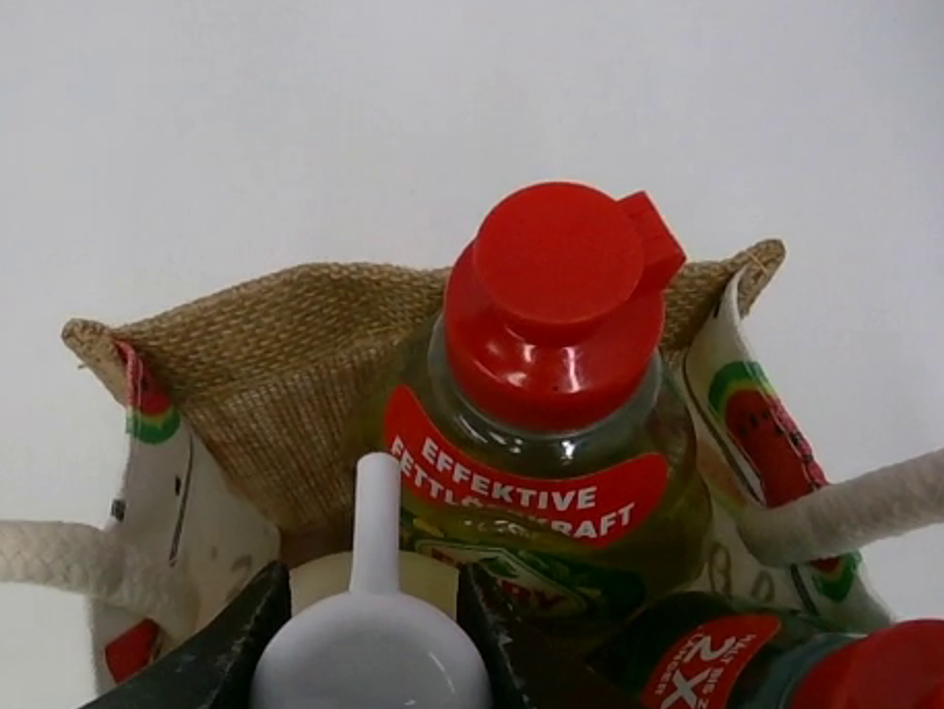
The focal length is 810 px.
I'd like to know the width of the red cap @ 554,292. I need it in centimetres. Answer in JSON.
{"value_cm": 2.9}
Could you estimate how far the red cap @ 554,292 is from the camera? I need it in centimetres. Answer in JSON.
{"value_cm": 9.7}
